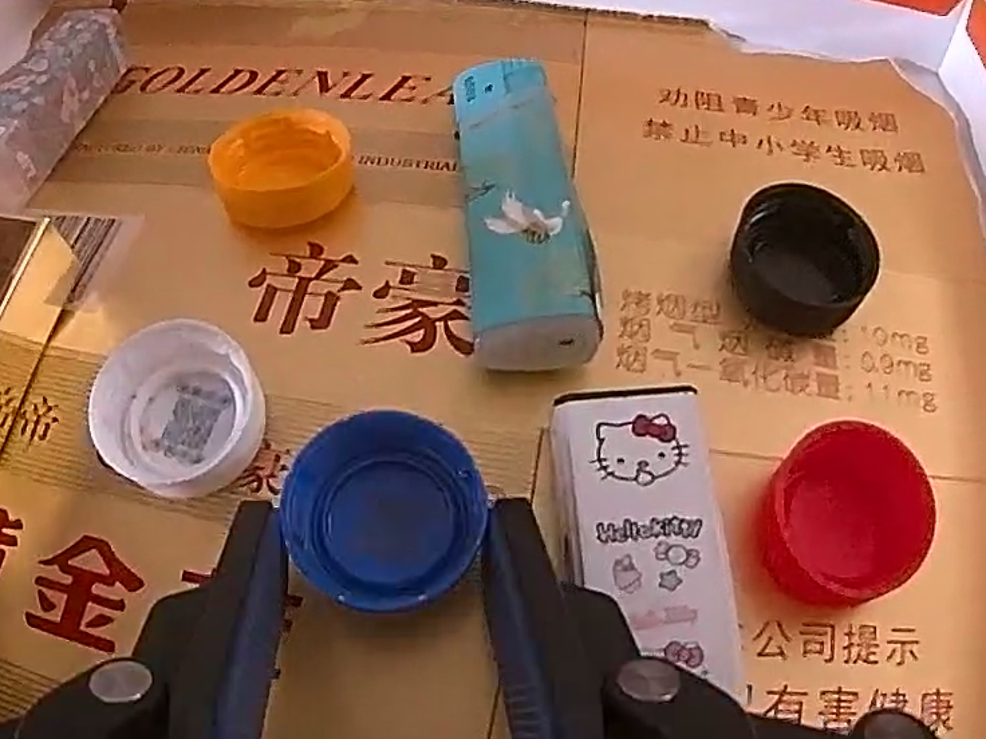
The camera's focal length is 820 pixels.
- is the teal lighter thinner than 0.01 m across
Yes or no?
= no
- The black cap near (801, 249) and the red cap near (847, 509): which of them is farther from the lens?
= black cap
